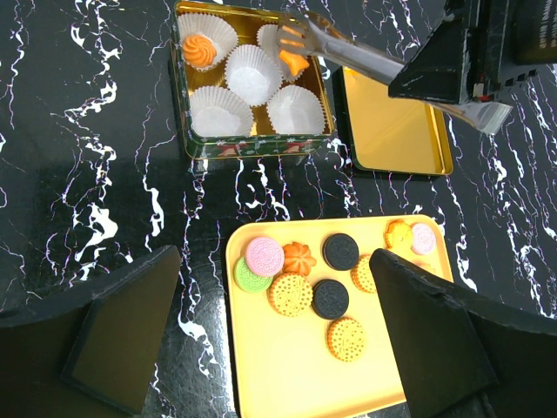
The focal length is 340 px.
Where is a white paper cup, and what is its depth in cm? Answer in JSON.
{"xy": [252, 74], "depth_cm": 41.3}
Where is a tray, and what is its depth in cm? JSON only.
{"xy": [399, 134], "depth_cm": 51.0}
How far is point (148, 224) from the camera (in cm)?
35.5
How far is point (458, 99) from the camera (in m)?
0.26
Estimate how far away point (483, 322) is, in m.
0.07
